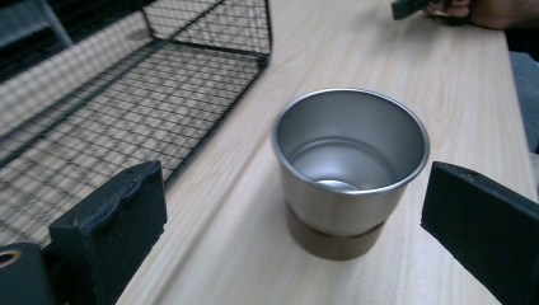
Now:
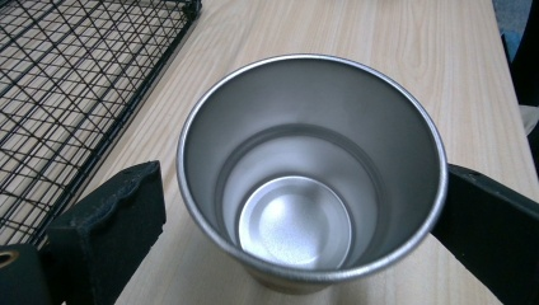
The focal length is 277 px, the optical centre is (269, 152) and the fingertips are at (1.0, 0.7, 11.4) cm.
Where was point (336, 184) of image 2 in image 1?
[363, 187]
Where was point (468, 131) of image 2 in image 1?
[479, 161]
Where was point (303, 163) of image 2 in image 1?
[341, 165]
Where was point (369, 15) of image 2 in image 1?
[402, 72]
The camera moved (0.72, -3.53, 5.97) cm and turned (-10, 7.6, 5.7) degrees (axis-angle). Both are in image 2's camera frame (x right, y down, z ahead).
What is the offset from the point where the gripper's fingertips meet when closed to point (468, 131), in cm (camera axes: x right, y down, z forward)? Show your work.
In image 1: (479, 161)
Lens distortion: small
With the camera's turn undone = (479, 161) rotated by (10, -7.6, -5.7) degrees = (426, 96)
Disparity in x = 426 - 468 = -42 px
Pixels from centre = 426 - 269 = 157 px
Depth = (focal length · move right - pixels from centre · move ahead) / disparity = (277 · 0.72 - 157 · 5.97) / (-42) = (199.44 - 937.29) / (-42) = -737.85 / (-42) = 17.6 cm
Right of the camera ≈ 12.8 cm
Down from the camera ≈ -1.4 cm
Offset = (right, down, depth) - fingertips = (12.8, -1.4, 17.6) - (1.0, 0.7, 11.4) = (11.8, -2.1, 6.2) cm
Between the fingers? no
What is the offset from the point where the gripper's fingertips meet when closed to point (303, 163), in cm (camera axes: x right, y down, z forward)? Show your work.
In image 1: (341, 165)
Lens distortion: small
With the camera's turn undone = (341, 165) rotated by (10, -7.6, -5.7) degrees = (302, 111)
Disparity in y = 111 - 163 = -52 px
Pixels from centre = 111 - 152 = -41 px
Depth = (focal length · move down - pixels from centre · move ahead) / disparity = (277 · (-3.53) - (-41) · 5.97) / (-52) = (-977.81 - (-244.77)) / (-52) = -733.04 / (-52) = 14.1 cm
Right of the camera = (x - centre x) · depth / focal length = (303 - 269) · 14.1 / 277 = 1.7 cm
Down from the camera = (y - centre y) · depth / focal length = (163 - 152) · 14.1 / 277 = 0.6 cm
Offset = (right, down, depth) - fingertips = (1.7, 0.6, 14.1) - (1.0, 0.7, 11.4) = (0.7, -0.1, 2.7) cm
Between the fingers? no
